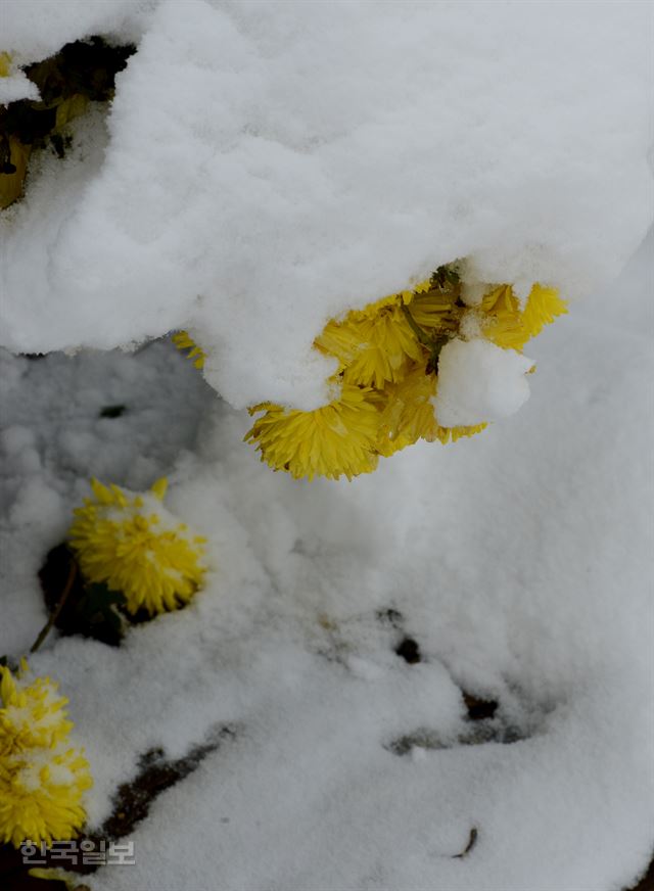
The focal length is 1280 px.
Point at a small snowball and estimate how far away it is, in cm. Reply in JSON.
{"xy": [479, 382], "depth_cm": 40.7}
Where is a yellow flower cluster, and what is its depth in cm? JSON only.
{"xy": [392, 375], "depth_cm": 42.9}
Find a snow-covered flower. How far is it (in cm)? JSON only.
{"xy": [137, 548], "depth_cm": 54.1}
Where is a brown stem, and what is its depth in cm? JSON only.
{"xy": [57, 608], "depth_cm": 55.1}
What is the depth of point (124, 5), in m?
0.37
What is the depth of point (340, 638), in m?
0.57
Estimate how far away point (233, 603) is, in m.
0.58
